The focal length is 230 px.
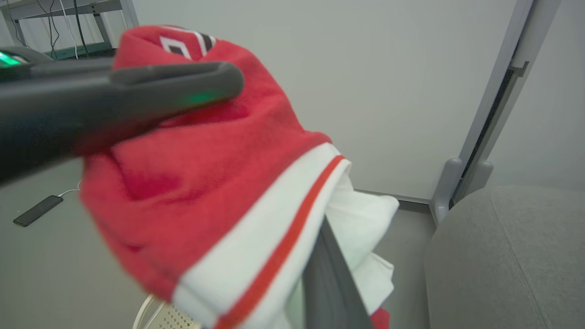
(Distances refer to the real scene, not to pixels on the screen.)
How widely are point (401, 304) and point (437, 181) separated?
371mm

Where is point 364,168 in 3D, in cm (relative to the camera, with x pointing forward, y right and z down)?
(72.2, 23.7, 1.9)

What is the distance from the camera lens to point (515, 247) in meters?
0.276

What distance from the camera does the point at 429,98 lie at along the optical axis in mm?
557

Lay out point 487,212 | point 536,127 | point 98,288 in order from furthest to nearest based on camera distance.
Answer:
point 98,288 → point 536,127 → point 487,212

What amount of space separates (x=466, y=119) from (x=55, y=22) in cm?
184.7

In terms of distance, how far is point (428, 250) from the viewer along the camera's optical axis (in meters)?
0.493

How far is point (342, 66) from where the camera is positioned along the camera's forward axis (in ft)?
1.885

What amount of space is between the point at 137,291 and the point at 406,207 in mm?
884

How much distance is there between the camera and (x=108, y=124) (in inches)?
1.93

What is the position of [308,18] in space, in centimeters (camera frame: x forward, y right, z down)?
(53.7, 4.3, -35.4)

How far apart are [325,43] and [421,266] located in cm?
65.9

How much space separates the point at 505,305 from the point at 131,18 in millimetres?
1053

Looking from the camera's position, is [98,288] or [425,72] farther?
[98,288]

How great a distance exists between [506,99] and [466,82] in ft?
0.350

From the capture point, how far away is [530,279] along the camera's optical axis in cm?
23.8

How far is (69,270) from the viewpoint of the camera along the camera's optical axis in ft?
2.101

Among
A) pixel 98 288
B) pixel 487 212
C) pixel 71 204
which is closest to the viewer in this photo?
pixel 487 212

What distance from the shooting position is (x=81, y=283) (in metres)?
0.604

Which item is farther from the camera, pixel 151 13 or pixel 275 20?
pixel 151 13

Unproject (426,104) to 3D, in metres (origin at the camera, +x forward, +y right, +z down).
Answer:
(0.566, 0.349, -0.150)

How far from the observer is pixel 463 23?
456 mm

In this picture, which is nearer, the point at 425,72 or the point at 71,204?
the point at 425,72
